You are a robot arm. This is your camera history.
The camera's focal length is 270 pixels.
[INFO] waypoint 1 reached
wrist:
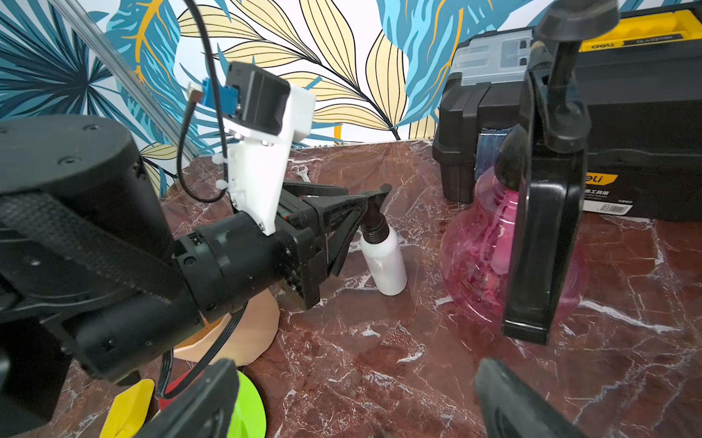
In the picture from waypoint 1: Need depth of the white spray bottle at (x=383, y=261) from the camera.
~327 mm

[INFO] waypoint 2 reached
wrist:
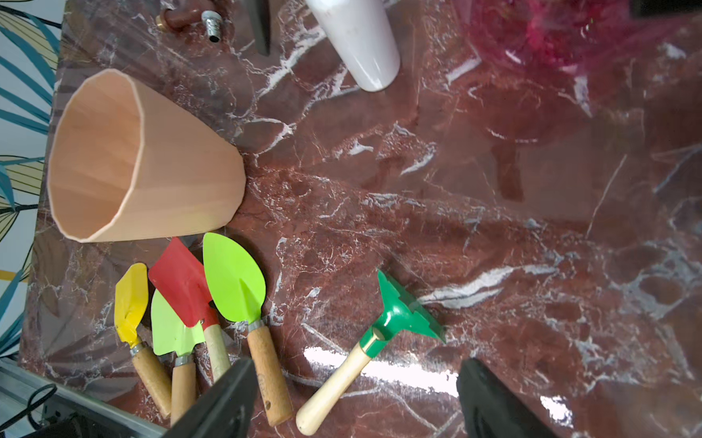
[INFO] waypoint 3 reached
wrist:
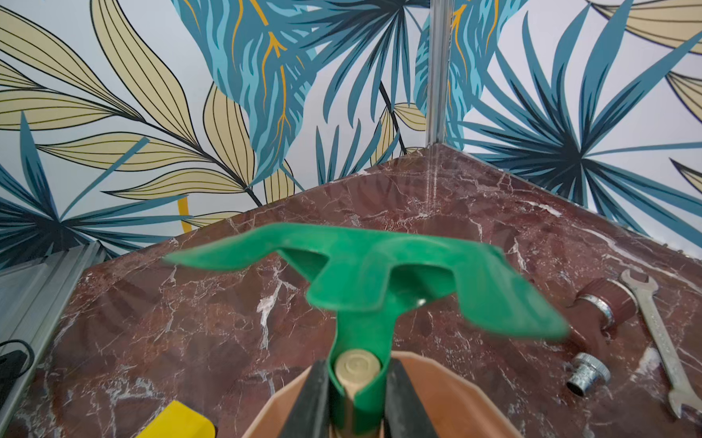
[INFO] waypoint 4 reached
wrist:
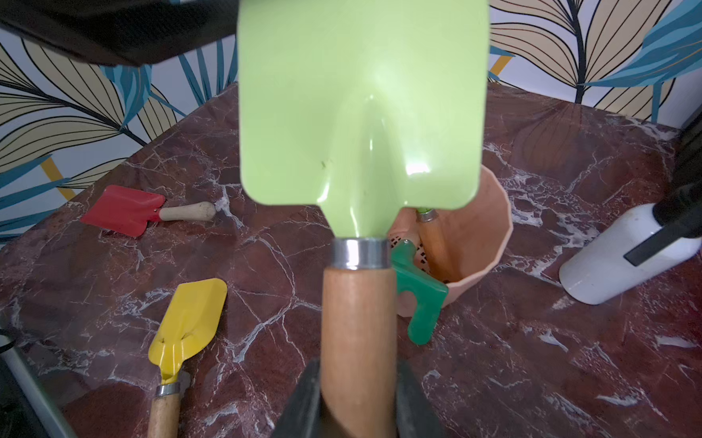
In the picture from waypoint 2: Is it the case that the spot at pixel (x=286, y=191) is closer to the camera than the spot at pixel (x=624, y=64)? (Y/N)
N

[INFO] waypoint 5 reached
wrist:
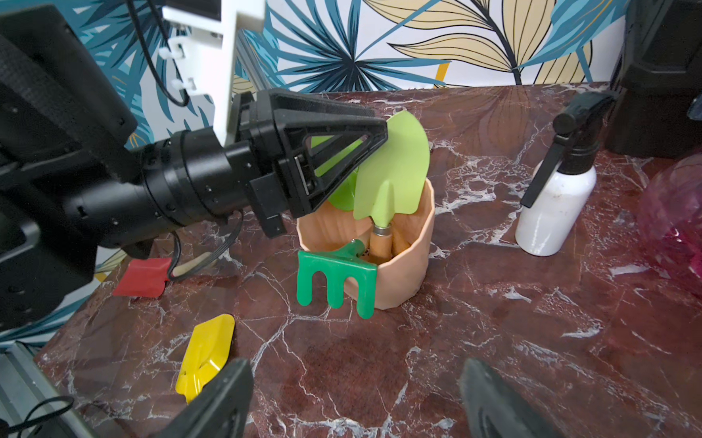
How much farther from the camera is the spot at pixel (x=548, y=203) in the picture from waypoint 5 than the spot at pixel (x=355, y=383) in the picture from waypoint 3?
174 mm

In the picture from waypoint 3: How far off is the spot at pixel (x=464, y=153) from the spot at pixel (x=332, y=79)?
~325 mm

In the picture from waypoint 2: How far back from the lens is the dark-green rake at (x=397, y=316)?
~219 mm

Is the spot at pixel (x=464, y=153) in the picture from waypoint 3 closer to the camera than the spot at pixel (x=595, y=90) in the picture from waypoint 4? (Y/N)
N

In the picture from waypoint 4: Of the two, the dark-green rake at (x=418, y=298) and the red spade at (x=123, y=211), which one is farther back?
the red spade

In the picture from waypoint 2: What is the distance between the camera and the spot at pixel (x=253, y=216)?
~311 mm

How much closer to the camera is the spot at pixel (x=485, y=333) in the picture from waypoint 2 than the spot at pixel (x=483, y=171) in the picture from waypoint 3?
293 mm

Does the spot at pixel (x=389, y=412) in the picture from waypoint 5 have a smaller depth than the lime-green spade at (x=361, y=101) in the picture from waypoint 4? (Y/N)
N

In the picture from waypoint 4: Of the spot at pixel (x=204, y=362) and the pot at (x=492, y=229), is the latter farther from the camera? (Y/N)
N

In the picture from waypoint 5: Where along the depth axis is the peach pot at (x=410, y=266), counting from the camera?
~239 mm

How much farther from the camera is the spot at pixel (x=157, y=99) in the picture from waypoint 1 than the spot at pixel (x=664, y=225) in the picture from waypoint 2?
581 mm

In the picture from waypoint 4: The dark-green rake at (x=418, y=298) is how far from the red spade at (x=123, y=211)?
~430 mm

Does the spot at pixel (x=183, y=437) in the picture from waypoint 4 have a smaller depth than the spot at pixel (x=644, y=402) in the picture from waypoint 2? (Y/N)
N

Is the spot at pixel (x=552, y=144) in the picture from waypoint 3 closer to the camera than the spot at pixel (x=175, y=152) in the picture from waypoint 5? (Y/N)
N

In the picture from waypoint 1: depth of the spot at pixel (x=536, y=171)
~153 mm

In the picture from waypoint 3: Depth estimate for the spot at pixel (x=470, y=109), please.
~559 mm

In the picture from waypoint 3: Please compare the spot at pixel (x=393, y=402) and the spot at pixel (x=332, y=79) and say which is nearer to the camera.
the spot at pixel (x=393, y=402)

